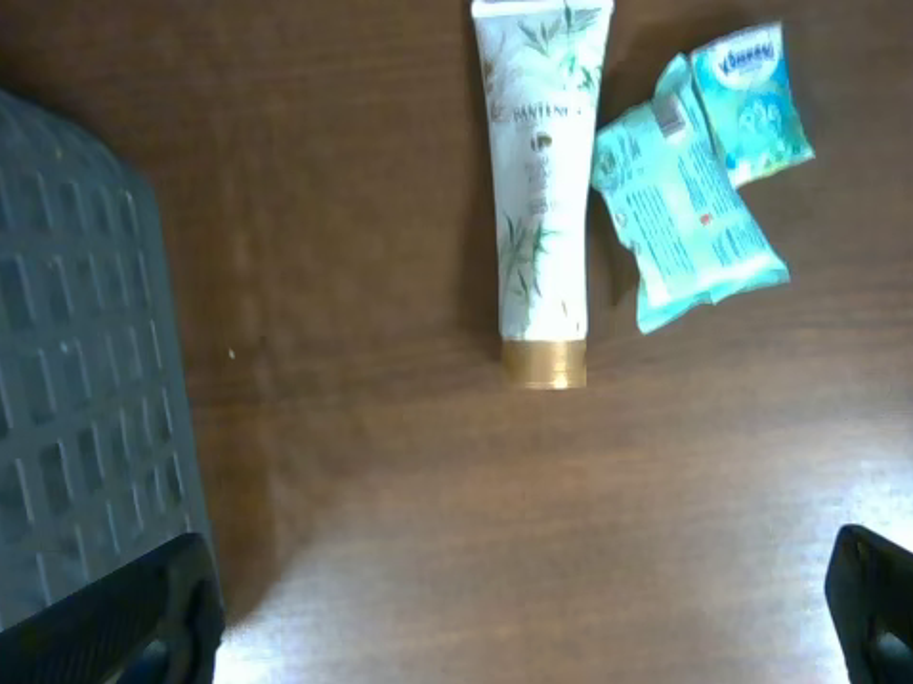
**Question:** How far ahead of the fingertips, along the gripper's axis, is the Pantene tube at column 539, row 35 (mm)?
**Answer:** 297 millimeters

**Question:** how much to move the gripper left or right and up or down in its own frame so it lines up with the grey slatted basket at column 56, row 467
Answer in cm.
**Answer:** left: 18.5 centimeters / down: 7.8 centimeters

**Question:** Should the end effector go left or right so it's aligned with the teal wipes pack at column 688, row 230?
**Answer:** right

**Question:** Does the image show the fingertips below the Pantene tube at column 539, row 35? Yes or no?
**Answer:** yes

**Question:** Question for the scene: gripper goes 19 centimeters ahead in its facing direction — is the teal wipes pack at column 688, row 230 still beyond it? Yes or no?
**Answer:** yes

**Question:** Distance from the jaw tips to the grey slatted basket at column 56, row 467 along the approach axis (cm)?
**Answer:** 12.5 centimeters

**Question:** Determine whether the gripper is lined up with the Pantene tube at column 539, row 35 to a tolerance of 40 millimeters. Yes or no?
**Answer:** no

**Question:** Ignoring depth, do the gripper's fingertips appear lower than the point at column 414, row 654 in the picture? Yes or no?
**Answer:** no

